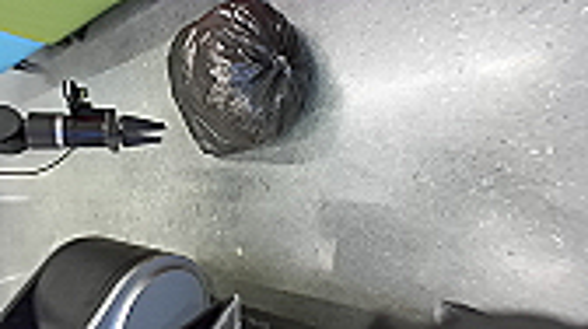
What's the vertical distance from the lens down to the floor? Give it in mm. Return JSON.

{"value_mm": 574}

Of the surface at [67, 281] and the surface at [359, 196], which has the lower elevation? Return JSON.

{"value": "surface at [359, 196]"}

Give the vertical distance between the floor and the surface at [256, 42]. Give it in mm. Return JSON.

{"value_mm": 165}

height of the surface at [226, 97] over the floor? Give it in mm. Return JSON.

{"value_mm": 186}

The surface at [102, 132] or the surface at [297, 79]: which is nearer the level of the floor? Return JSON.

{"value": "surface at [297, 79]"}

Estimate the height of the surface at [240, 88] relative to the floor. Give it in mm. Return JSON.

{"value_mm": 178}

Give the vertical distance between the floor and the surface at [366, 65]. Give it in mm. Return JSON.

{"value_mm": 0}

